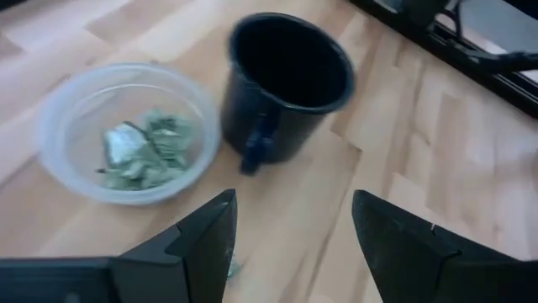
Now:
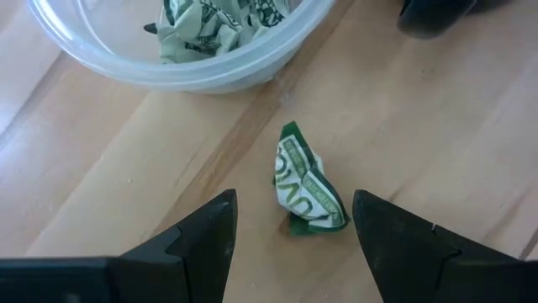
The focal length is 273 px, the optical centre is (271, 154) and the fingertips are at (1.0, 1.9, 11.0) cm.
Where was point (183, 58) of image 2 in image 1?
[121, 184]
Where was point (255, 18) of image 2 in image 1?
[164, 163]
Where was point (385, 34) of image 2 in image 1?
[232, 176]
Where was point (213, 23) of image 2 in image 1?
[141, 165]
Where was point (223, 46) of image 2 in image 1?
[146, 179]
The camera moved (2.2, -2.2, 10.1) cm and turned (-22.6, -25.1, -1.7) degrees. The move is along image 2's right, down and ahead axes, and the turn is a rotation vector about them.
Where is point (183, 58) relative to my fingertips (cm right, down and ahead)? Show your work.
Same point in image 1: (121, 184)
Lens distortion: small
With the camera's turn undone = (121, 184) rotated by (22.6, 25.1, 1.7) degrees = (253, 73)
Parallax in x = 253 - 183 = 70 px
Pixels from centre = 253 - 271 = -18 px
Depth = (focal length * move right - pixels from centre * move ahead) / parallax = (273 * 2.2 - (-18) * 10.1) / 70 = (600.6 - (-181.8)) / 70 = 782.4 / 70 = 11.2 cm
Right of the camera = (x - centre x) * depth / focal length = (183 - 271) * 11.2 / 273 = -3.6 cm
Down from the camera = (y - centre y) * depth / focal length = (58 - 154) * 11.2 / 273 = -3.9 cm
From the fingertips = (right, down, depth) - fingertips = (-3.6, -3.9, 11.2) - (1.0, 1.9, 11.0) = (-4.6, -5.8, 0.2) cm
Is that point where the fingertips would close? no
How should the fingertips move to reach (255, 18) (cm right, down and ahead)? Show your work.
Same point in image 1: (164, 163)
Lens distortion: small
With the camera's turn undone = (164, 163) rotated by (22.6, 25.1, 1.7) degrees = (289, 51)
Parallax in x = 289 - 255 = 34 px
Pixels from centre = 289 - 271 = 18 px
Depth = (focal length * move right - pixels from centre * move ahead) / parallax = (273 * 2.2 - 18 * 10.1) / 34 = (600.6 - 181.8) / 34 = 418.8 / 34 = 12.3 cm
Right of the camera = (x - centre x) * depth / focal length = (255 - 271) * 12.3 / 273 = -0.7 cm
Down from the camera = (y - centre y) * depth / focal length = (18 - 154) * 12.3 / 273 = -6.1 cm
From the fingertips = (right, down, depth) - fingertips = (-0.7, -6.1, 12.3) - (1.0, 1.9, 11.0) = (-1.7, -8.0, 1.3) cm
Is that point where the fingertips would close? no
